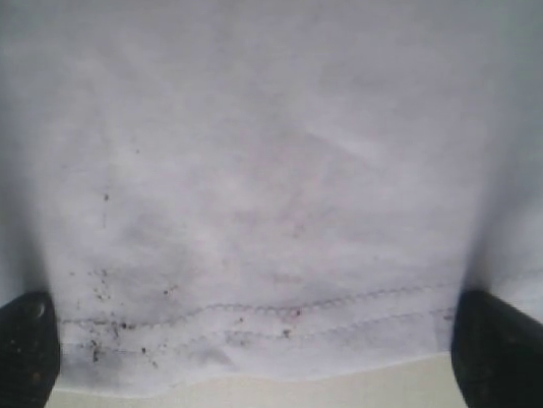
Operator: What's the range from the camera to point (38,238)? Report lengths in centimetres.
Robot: around 11.4 centimetres
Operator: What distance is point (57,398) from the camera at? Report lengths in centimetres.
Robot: around 12.8 centimetres
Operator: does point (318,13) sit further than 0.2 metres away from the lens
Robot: nope
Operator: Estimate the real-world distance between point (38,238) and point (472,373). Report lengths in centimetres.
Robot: around 10.2 centimetres
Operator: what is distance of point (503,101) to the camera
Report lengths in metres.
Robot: around 0.107 metres
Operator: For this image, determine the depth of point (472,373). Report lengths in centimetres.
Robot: around 11.5 centimetres
